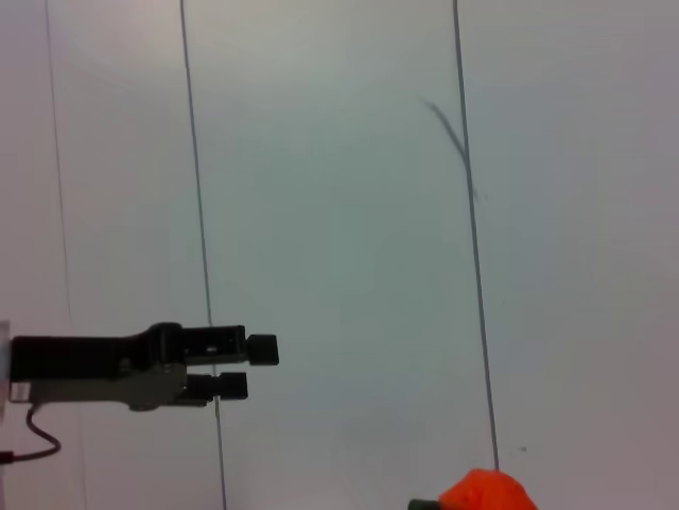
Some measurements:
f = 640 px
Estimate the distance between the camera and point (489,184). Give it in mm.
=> 474 mm.
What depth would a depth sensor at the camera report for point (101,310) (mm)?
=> 661 mm.
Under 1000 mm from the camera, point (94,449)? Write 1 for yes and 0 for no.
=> 1
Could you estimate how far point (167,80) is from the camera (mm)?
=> 615 mm.
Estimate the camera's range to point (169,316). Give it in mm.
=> 623 mm.
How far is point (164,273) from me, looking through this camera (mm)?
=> 626 mm.
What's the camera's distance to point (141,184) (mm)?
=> 634 mm.
